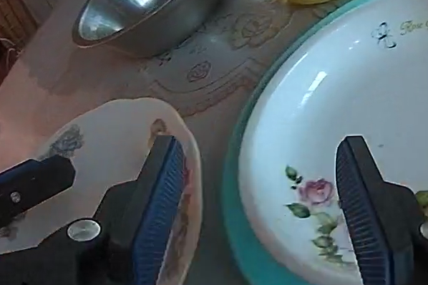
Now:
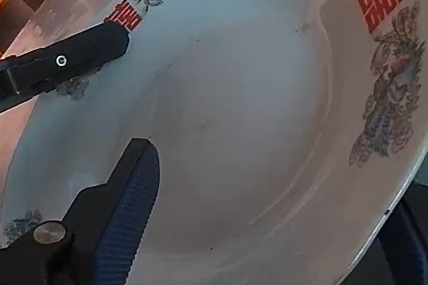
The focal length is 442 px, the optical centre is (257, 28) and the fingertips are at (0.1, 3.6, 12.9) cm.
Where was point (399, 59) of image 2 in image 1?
[181, 224]
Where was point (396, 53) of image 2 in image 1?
[180, 220]
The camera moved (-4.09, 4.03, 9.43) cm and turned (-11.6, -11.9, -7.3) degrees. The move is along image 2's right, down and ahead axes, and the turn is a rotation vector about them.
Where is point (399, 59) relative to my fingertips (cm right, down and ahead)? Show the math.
Same point in image 1: (181, 224)
Lens distortion: too large to triangulate
Depth ≈ 11.1 cm
Right of the camera = (x - centre x) × depth / focal length = (399 - 257) × 11.1 / 442 = 3.6 cm
Down from the camera = (y - centre y) × depth / focal length = (59 - 28) × 11.1 / 442 = 0.8 cm
From the fingertips = (right, down, depth) - fingertips = (3.6, 0.8, 11.1) - (0.1, 3.6, 12.9) = (3.5, -2.8, -1.8) cm
Would the fingertips close on that exact spot? no
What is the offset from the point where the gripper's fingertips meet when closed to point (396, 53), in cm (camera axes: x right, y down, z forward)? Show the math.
Same point in image 1: (180, 220)
Lens distortion: too large to triangulate
Depth ≈ 11.4 cm
Right of the camera = (x - centre x) × depth / focal length = (396 - 257) × 11.4 / 442 = 3.6 cm
Down from the camera = (y - centre y) × depth / focal length = (53 - 28) × 11.4 / 442 = 0.6 cm
From the fingertips = (right, down, depth) - fingertips = (3.6, 0.6, 11.4) - (0.1, 3.6, 12.9) = (3.5, -3.0, -1.5) cm
Would the fingertips close on that exact spot? no
